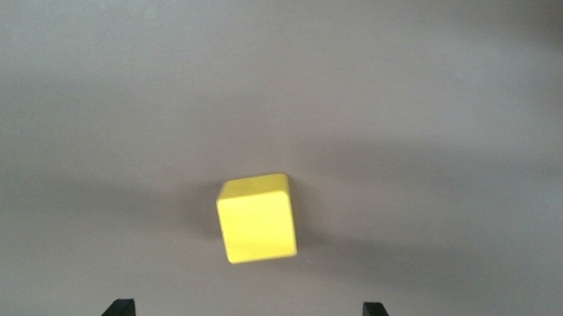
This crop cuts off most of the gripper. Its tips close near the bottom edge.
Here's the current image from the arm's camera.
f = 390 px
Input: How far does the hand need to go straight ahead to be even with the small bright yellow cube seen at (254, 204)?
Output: roughly 10.6 centimeters
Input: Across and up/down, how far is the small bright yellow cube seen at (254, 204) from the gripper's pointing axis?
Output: 0.5 centimeters to the left, 2.5 centimeters up
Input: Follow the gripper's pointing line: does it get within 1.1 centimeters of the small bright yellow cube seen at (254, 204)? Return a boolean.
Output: false
